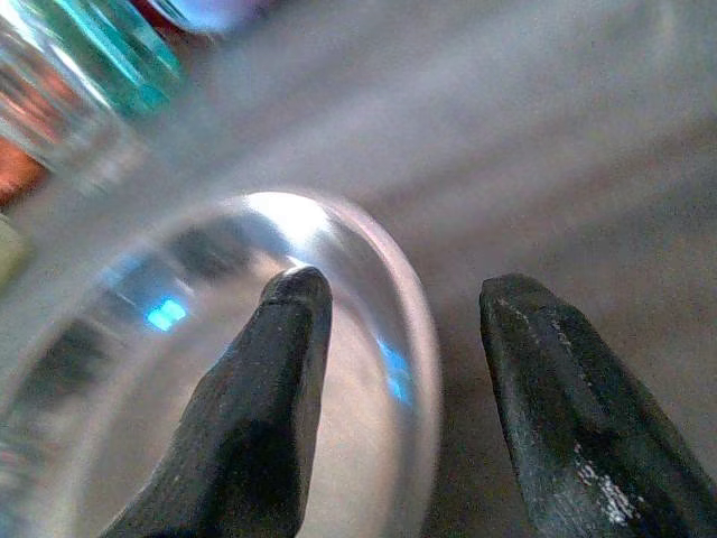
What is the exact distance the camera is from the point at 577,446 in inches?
2.30

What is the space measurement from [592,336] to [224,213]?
0.482ft

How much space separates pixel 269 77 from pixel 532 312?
0.871ft

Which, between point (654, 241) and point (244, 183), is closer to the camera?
point (654, 241)

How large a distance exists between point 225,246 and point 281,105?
0.113m

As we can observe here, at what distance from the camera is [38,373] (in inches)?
6.09

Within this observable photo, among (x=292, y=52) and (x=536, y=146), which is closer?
(x=536, y=146)

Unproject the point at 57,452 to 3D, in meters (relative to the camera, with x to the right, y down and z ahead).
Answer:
(-0.111, 0.070, 0.168)

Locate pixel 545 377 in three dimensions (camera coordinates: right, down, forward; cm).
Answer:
(2.7, 1.6, 6.6)

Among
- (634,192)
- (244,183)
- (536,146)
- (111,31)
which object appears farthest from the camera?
(111,31)

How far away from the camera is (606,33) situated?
0.554 feet

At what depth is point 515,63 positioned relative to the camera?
0.183 m

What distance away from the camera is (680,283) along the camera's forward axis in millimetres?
105

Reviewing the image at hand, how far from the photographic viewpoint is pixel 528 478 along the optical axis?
0.070 metres

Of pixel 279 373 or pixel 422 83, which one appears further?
pixel 422 83

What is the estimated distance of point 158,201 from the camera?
0.262 m

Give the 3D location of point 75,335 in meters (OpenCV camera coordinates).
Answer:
(-0.100, 0.025, 0.160)

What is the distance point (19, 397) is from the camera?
15.3cm

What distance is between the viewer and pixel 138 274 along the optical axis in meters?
0.188

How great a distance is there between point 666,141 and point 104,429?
218mm

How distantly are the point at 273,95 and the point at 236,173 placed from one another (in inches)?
2.64

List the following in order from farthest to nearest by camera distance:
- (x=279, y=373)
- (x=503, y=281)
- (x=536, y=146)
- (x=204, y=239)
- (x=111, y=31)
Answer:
1. (x=111, y=31)
2. (x=204, y=239)
3. (x=536, y=146)
4. (x=503, y=281)
5. (x=279, y=373)
